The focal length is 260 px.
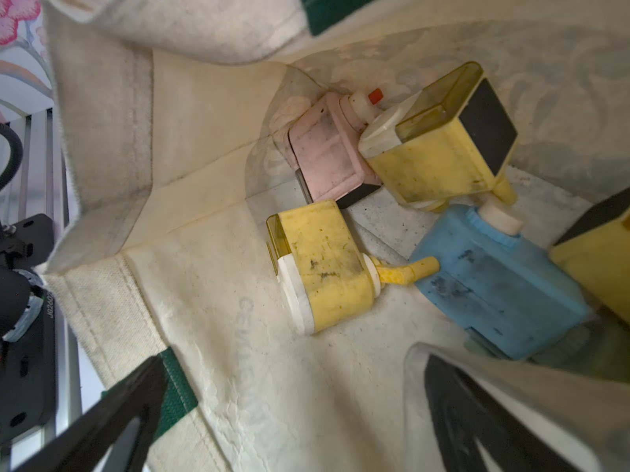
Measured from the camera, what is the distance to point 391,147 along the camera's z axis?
0.189 metres

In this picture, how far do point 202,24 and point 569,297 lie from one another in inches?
8.23

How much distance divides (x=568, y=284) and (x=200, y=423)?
228 mm

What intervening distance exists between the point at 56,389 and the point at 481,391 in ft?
0.940

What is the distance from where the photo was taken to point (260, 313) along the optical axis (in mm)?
210

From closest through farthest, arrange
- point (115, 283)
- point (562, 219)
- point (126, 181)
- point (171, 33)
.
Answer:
point (171, 33) → point (126, 181) → point (115, 283) → point (562, 219)

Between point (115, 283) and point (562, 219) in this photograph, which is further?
point (562, 219)

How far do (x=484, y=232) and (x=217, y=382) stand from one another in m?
0.193

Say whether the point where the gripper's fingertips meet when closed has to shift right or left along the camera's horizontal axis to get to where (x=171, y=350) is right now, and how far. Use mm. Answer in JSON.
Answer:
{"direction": "left", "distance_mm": 77}

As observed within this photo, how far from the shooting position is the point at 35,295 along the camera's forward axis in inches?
8.40

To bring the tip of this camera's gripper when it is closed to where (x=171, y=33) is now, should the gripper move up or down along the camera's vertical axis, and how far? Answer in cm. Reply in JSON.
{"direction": "up", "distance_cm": 9.9}

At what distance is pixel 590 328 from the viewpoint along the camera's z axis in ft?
0.570

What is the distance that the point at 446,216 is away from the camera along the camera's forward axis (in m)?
0.192

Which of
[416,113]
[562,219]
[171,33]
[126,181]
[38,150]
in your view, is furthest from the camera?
[38,150]

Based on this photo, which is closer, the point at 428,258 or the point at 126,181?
the point at 126,181

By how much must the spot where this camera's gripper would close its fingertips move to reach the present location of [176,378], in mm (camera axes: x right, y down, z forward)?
(-72, 30, 53)

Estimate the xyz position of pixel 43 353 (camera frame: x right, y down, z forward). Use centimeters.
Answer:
(-22.4, 9.1, 20.0)

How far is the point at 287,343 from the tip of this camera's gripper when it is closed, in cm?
11.8

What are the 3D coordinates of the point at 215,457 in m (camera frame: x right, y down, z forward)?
(-0.059, 0.121, 0.155)

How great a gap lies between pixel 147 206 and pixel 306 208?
0.107 meters

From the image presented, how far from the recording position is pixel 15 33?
1.009 ft

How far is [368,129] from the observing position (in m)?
0.211

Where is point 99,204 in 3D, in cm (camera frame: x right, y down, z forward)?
(-8.9, -1.2, 10.0)

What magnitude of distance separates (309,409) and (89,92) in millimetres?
206

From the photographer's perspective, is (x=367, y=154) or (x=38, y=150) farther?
(x=38, y=150)

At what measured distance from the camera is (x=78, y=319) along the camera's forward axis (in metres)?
0.127

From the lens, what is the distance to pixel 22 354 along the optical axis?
199mm
